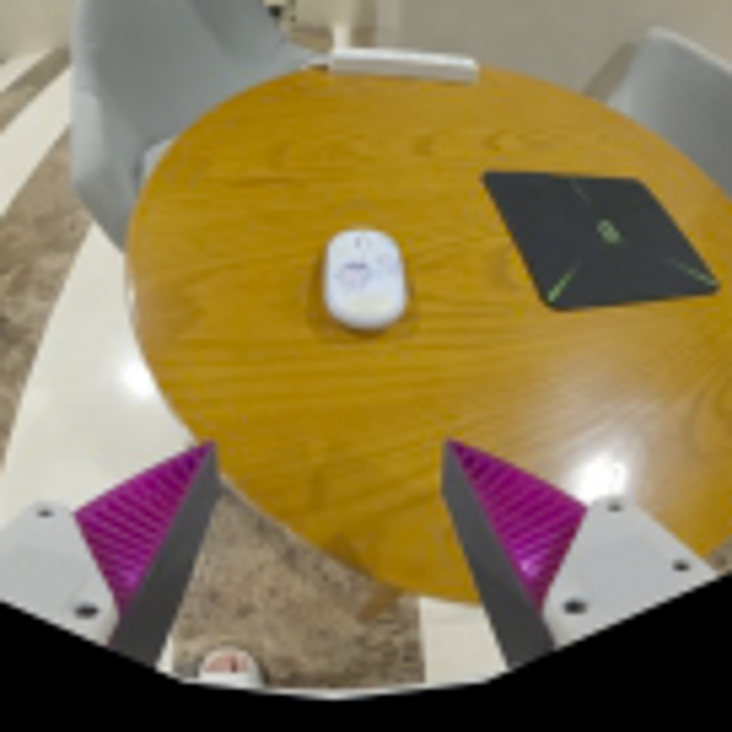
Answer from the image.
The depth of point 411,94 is 59 cm.
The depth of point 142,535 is 10 cm.
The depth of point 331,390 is 32 cm.
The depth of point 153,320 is 33 cm.
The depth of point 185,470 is 14 cm.
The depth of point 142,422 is 109 cm.
